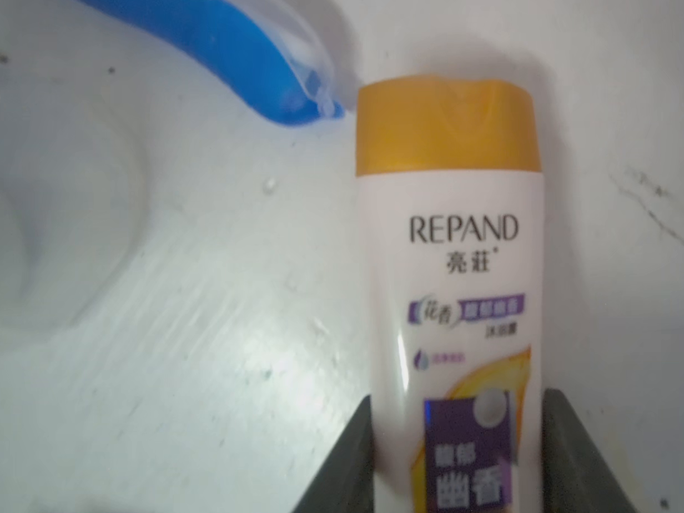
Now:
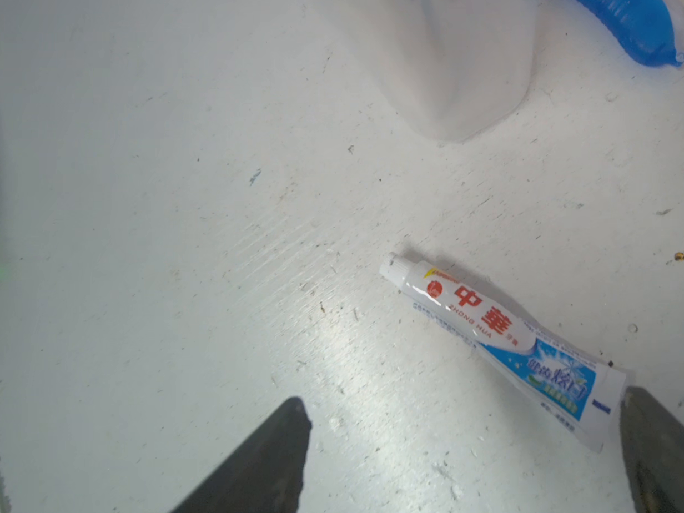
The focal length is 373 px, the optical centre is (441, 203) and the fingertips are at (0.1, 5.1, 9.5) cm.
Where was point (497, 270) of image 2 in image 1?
[178, 509]
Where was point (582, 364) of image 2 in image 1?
out of view
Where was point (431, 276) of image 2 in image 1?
out of view
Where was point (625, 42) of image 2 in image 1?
[248, 97]
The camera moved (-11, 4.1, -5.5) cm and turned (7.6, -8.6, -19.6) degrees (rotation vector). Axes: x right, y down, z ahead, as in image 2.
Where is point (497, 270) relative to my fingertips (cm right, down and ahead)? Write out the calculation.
In image 1: (178, 509)
Lens distortion: small
Corrected for the turn = (178, 509) rotated by (-7.6, 8.6, 19.6) degrees = (141, 458)
Shift in x = 141 − 497 = -356 px
Pixels from centre = 141 − 441 = -300 px
Depth = (focal length × move right − pixels from centre × move ahead) / shift = (373 × (-11) − (-300) × (-5.5)) / (-356) = (-4103 − 1650) / (-356) = -5753 / (-356) = 16.2 cm
Right of the camera ≈ 2.4 cm
Down from the camera ≈ 2.7 cm
Offset = (right, down, depth) − fingertips = (2.4, 2.7, 16.2) − (0.1, 5.1, 9.5) = (2.3, -2.4, 6.7) cm
Between the fingers? no
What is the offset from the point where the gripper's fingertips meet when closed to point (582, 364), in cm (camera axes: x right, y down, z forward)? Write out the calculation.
In image 1: out of view, so can't triangulate
Depth ≈ 14.7 cm
Right of the camera ≈ 5.5 cm
Down from the camera ≈ 5.9 cm
Offset = (right, down, depth) − fingertips = (5.5, 5.9, 14.7) − (0.1, 5.1, 9.5) = (5.4, 0.8, 5.2) cm
Between the fingers? no
